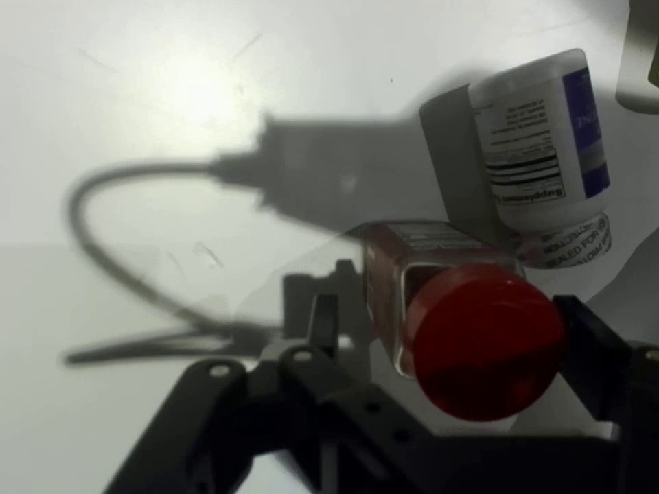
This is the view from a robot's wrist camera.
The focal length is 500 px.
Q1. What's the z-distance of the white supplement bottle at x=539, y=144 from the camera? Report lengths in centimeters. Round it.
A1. 19 centimetres.

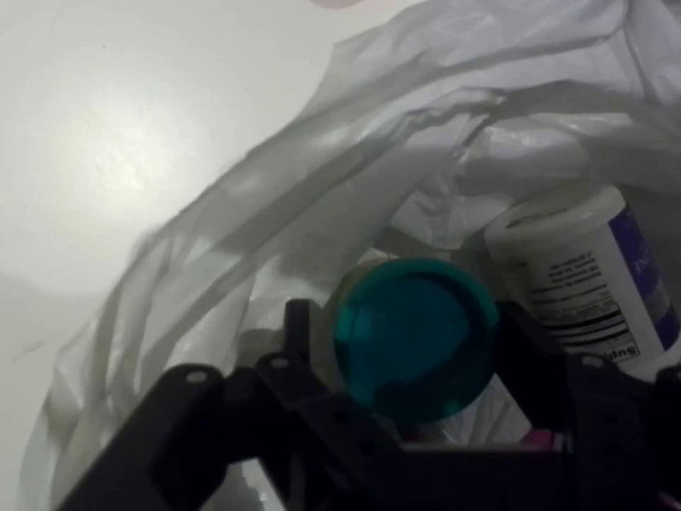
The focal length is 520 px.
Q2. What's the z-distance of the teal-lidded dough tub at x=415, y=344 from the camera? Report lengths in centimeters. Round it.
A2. 16 centimetres.

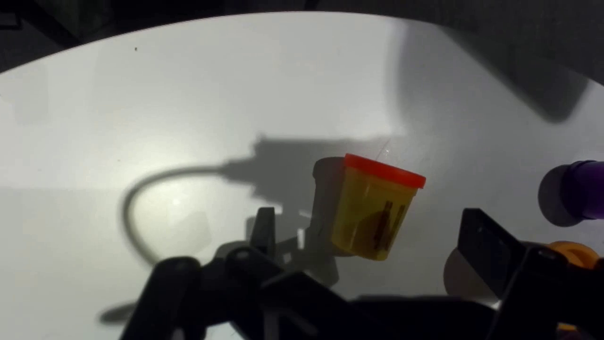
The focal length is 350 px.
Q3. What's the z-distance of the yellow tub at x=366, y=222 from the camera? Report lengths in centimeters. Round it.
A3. 20 centimetres.

